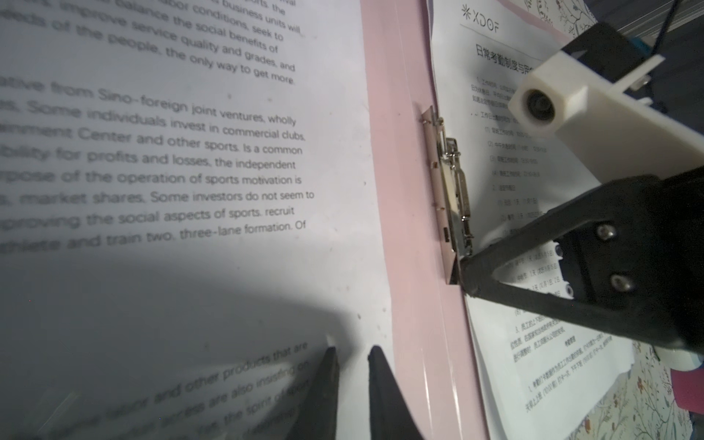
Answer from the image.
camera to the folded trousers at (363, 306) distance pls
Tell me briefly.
This photo doesn't show any folded trousers.

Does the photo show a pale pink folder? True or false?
true

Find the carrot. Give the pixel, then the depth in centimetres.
This photo doesn't show any carrot.

